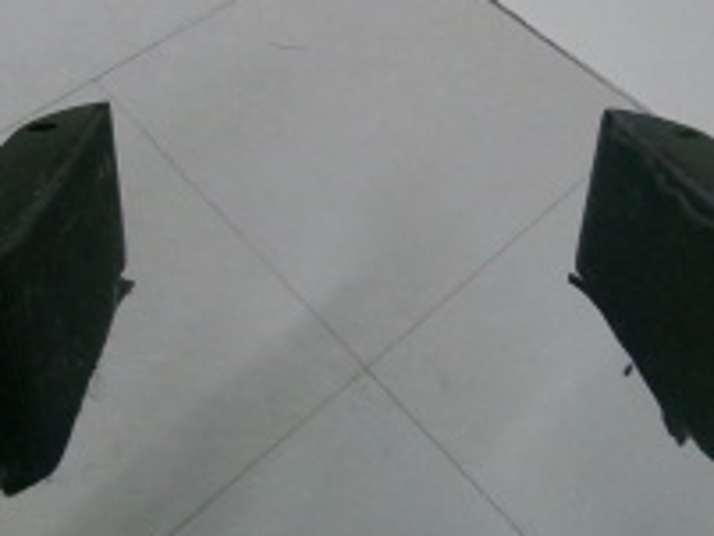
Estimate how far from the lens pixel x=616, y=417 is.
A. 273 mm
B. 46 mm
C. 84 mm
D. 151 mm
D. 151 mm
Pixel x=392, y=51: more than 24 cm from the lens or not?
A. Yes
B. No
B. No
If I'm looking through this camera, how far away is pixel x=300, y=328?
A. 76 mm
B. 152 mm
B. 152 mm
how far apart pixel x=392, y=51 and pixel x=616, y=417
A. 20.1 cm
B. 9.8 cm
B. 9.8 cm
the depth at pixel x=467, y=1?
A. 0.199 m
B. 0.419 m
A. 0.199 m
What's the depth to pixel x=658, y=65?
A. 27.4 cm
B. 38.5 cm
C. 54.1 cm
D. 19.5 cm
D. 19.5 cm
